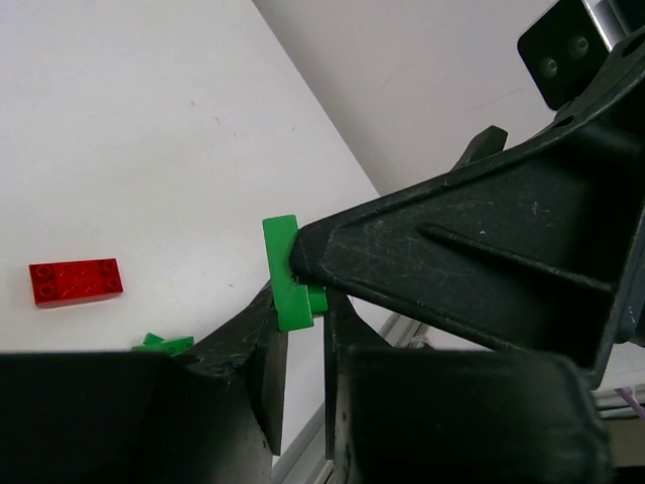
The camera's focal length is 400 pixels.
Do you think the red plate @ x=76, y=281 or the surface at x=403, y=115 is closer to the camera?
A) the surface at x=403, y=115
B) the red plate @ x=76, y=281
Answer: B
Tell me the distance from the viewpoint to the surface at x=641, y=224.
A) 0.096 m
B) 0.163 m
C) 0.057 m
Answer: A
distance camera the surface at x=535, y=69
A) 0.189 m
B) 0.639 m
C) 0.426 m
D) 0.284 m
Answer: A
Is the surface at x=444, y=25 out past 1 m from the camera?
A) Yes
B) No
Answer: B
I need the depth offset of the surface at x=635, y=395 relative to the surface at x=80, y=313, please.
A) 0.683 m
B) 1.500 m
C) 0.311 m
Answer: C
